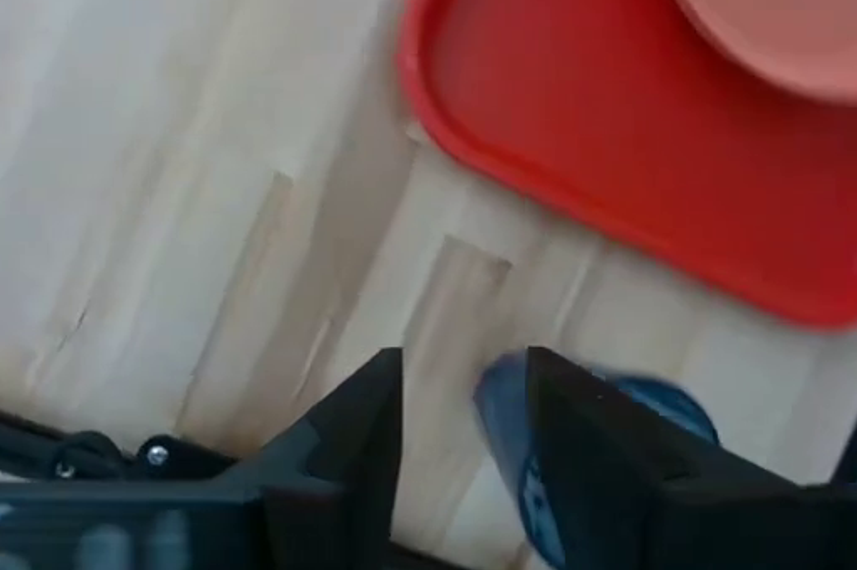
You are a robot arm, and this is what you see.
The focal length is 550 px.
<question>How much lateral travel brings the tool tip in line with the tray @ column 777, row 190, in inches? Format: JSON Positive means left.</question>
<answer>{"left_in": -8.6}</answer>
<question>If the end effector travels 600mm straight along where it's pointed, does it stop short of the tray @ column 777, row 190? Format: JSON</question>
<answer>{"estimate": false}</answer>
